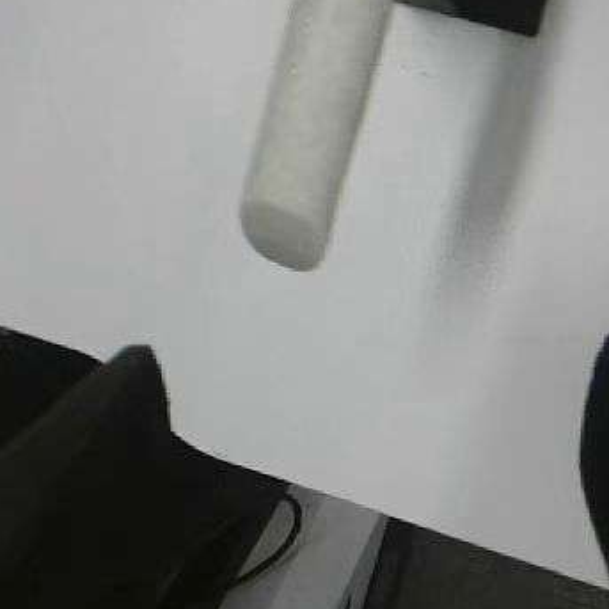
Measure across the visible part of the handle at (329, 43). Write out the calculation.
Physical span ≈ 1.8 cm
Edges: (286, 31), (376, 56)
Apparent span = √((376 - 286)² + (56 - 31)²) = 93 px
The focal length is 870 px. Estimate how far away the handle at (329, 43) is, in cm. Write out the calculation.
Depth = focal length × physical span / apparent span = 870 × 1.8 / 93 = 16.8 cm
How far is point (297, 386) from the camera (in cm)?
33.2
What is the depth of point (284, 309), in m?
0.328
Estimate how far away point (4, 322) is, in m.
0.344
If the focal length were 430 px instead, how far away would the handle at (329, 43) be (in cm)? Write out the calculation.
Depth = focal length × physical span / apparent span = 430 × 1.8 / 93 = 8.3 cm
